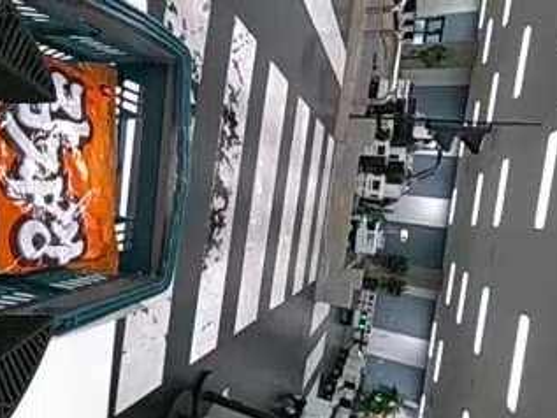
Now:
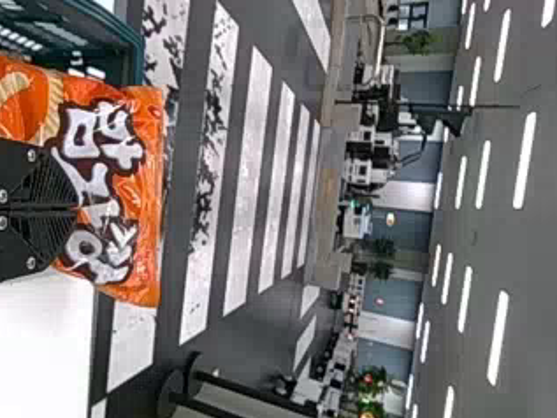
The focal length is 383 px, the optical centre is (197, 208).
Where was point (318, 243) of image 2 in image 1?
[330, 259]
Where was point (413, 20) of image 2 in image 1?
[429, 34]
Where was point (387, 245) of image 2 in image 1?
[400, 261]
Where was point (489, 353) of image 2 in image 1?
[508, 379]
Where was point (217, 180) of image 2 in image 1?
[231, 195]
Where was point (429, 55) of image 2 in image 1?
[445, 69]
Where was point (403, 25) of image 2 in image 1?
[418, 39]
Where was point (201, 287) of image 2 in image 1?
[213, 304]
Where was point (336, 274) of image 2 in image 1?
[348, 291]
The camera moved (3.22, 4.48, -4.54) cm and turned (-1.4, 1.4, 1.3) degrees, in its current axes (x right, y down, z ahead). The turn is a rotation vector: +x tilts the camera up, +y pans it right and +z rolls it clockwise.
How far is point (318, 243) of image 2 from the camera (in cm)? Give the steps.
In image 1: (330, 259)
Lens distortion: small
Corrected for the turn = (330, 259) rotated by (1.4, -1.4, -1.3) degrees = (320, 246)
Shift in y = 246 − 243 = 3 px, too small to triangulate
Depth by eye ≈ 670.2 cm
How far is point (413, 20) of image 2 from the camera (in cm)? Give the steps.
In image 1: (429, 34)
Lens distortion: small
Corrected for the turn = (429, 34) rotated by (1.4, -1.4, -1.3) degrees = (415, 20)
Shift in x = 415 − 413 = 2 px, too small to triangulate
Depth by eye ≈ 1244.4 cm
